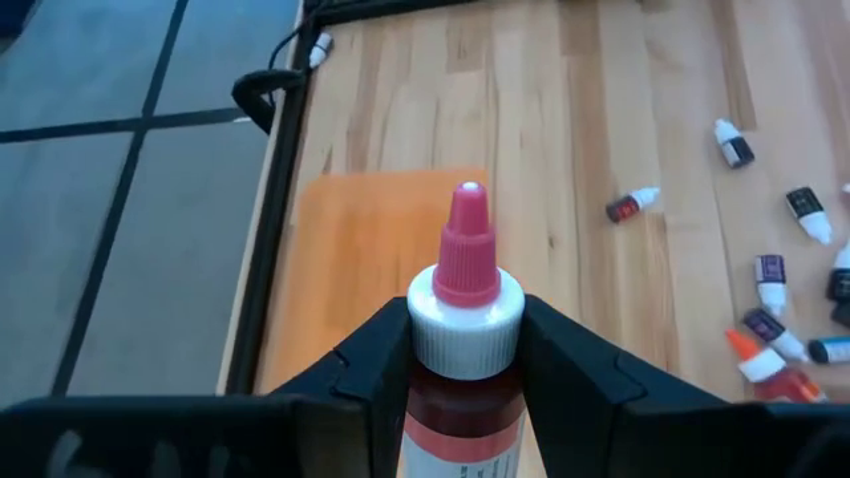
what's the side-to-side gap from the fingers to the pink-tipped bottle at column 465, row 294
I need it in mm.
Left 2 mm.
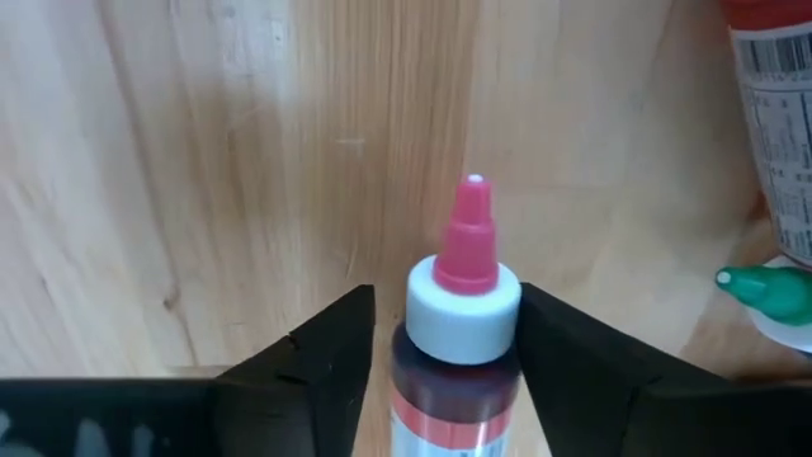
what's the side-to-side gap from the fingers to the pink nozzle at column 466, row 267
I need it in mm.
Right 3 mm.
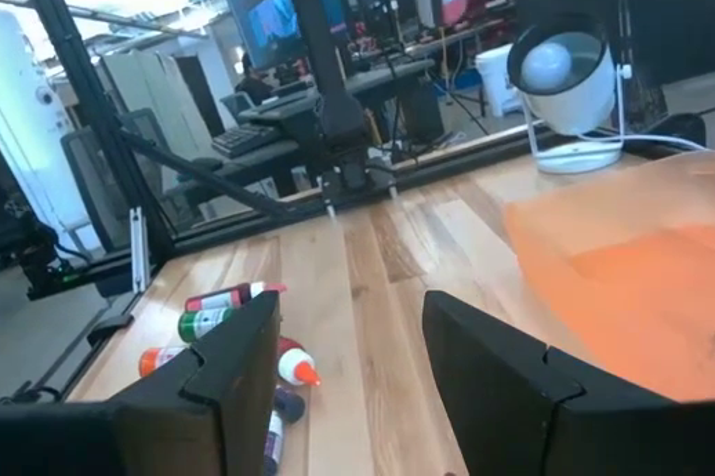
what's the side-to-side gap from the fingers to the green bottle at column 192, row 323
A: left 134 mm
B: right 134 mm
A: left 134 mm
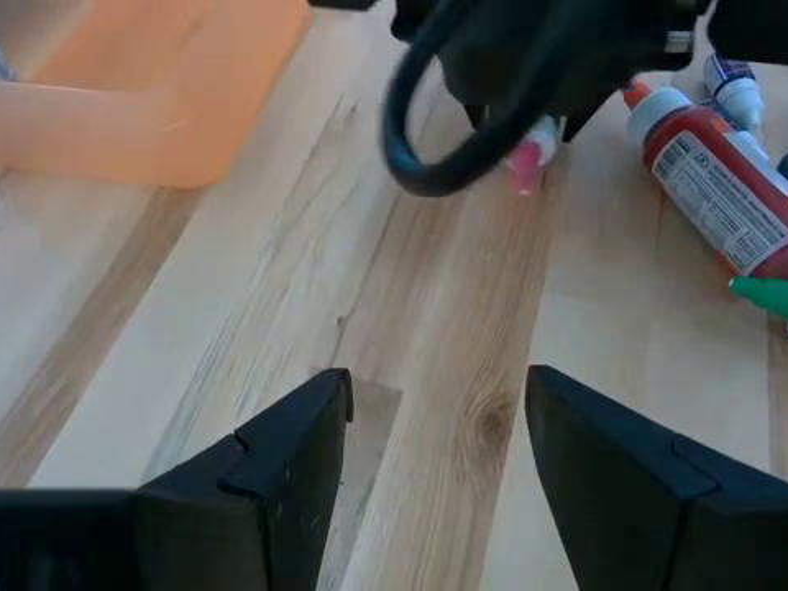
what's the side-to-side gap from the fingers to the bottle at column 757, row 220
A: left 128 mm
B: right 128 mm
B: right 128 mm
